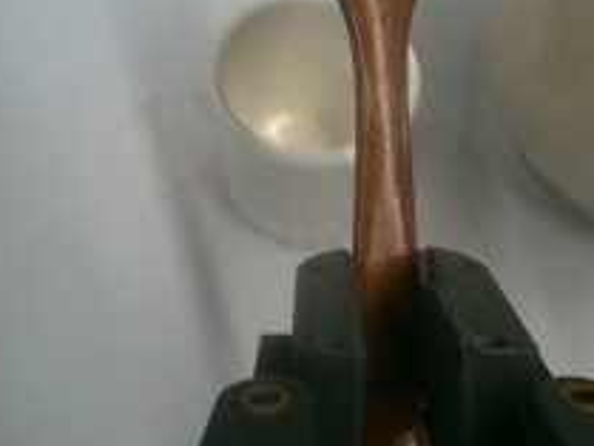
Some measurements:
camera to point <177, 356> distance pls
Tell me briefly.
Relative to the camera, point <177, 356> sits at a depth of 22.1 centimeters.

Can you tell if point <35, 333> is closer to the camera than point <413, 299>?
No

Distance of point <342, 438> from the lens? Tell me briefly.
Point <342, 438> sits 7.2 centimeters from the camera.

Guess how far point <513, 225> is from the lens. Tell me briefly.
The range from the camera to point <513, 225> is 24.3 centimeters.

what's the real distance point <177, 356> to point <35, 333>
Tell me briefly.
As the crow flies, point <177, 356> to point <35, 333> is 5.2 centimeters.

